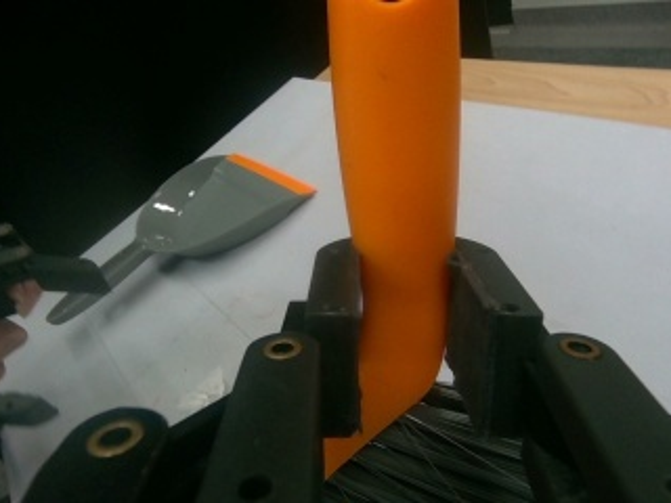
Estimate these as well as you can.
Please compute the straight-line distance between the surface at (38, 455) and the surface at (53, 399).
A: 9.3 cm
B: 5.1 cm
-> B
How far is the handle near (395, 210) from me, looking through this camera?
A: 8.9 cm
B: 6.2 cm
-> A
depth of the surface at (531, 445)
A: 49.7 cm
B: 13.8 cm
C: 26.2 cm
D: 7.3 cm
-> D
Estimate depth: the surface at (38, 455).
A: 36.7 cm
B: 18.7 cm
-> A
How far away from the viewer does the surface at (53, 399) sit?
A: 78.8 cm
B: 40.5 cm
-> B
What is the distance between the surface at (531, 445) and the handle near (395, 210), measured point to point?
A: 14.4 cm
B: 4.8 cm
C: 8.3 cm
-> B
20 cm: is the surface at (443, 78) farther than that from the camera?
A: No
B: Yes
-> A
